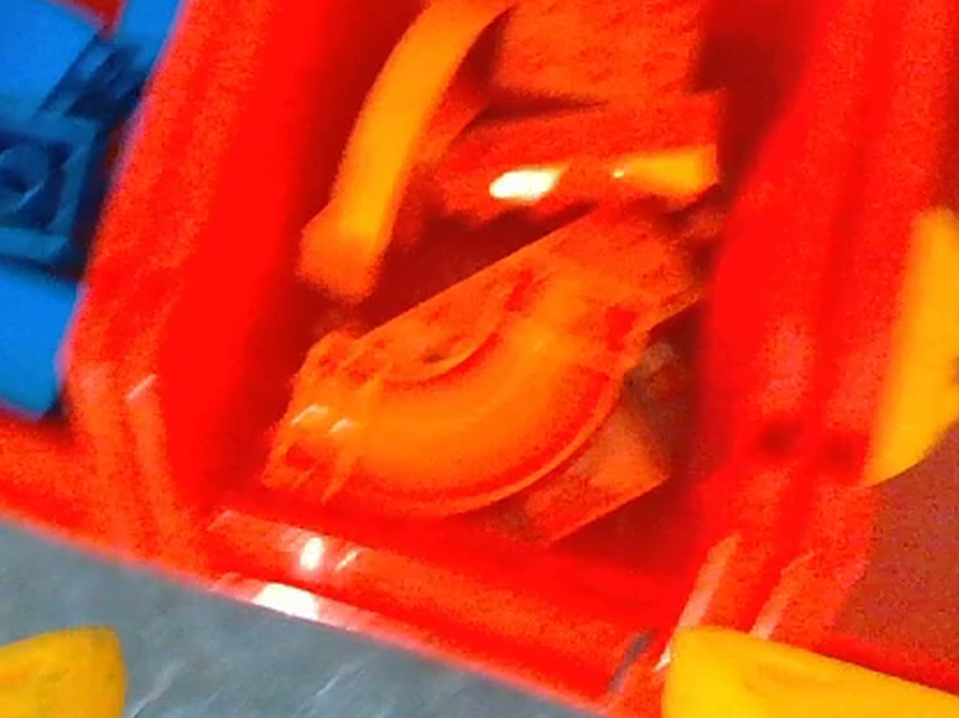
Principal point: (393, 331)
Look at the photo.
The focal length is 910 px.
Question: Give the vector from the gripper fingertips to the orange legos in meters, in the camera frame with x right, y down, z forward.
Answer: (0.013, -0.028, 0.104)

